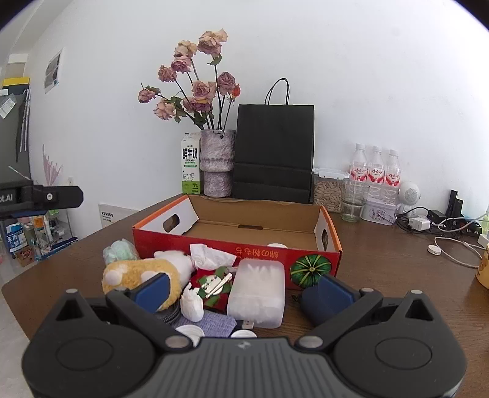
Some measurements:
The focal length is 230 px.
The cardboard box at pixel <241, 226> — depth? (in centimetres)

The camera is 55.2 cm from the cardboard box at pixel <241, 226>.

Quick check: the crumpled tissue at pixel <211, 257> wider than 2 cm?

Yes.

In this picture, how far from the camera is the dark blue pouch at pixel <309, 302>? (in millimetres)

I'd say 265 mm.

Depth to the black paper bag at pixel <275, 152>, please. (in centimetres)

Roughly 68.4 cm.

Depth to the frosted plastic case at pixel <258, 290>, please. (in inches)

Somewhere near 10.1 in.

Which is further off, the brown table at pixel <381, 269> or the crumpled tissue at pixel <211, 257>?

The brown table is further.

